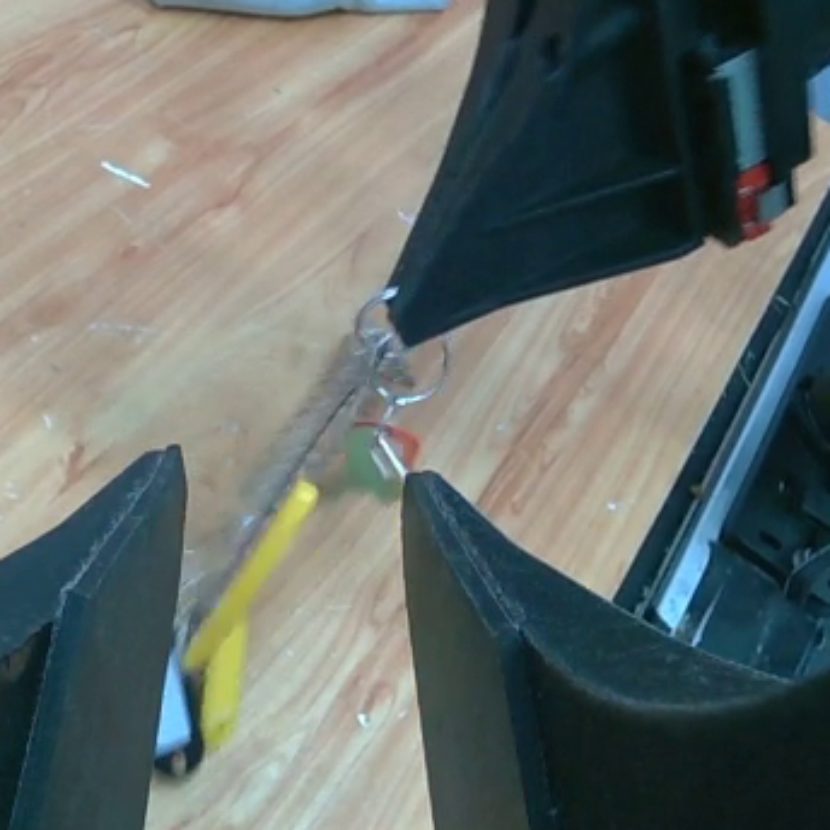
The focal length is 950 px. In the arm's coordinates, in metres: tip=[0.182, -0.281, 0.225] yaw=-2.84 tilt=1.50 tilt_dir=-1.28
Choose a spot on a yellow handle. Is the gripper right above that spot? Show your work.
Yellow handle: pixel (302, 500)
Where the gripper would land: (166, 775)
Error right in the picture: about 0.019 m
Error up in the picture: about 0.042 m
Picture right, in the arm's axes = (cos(yaw), sin(yaw)) = (cos(-2.84), sin(-2.84)) = (-0.955, -0.297)
Picture up, in the arm's axes = (-sin(yaw), cos(yaw)) = (0.297, -0.955)
Move = error right * picture right + error up * picture up = 0.019 * (-0.955, -0.297) + 0.042 * (0.297, -0.955) = (-0.006, -0.046) m
Target = tip + move = (0.182, -0.281) + (-0.006, -0.046) = (0.176, -0.327) m
Distance to move = sqrt((-0.006)^2 + (-0.046)^2) = 0.046 m
Lined up (within 0.02 m)? 0.046 >= 0.02, so no
